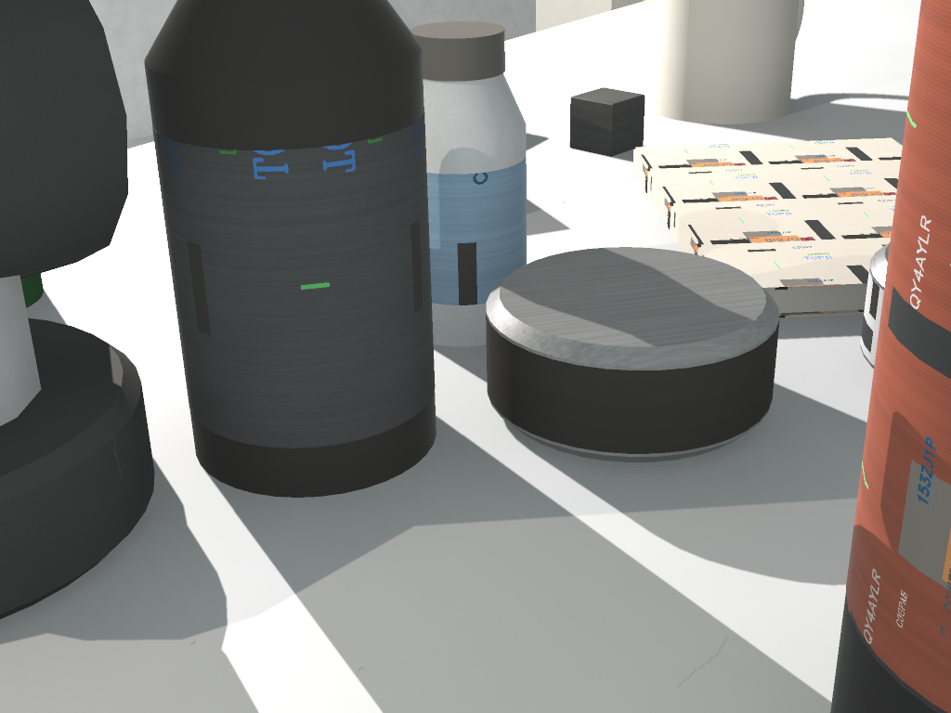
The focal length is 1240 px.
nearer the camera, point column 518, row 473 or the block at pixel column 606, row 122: point column 518, row 473
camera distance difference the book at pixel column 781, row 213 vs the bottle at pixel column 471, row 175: 11 cm
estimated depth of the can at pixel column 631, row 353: 33 cm
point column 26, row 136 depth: 26 cm
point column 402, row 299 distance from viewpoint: 32 cm
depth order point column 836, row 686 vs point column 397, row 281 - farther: point column 397, row 281
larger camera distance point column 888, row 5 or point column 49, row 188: point column 888, row 5
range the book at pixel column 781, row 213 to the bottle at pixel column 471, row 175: 16 cm
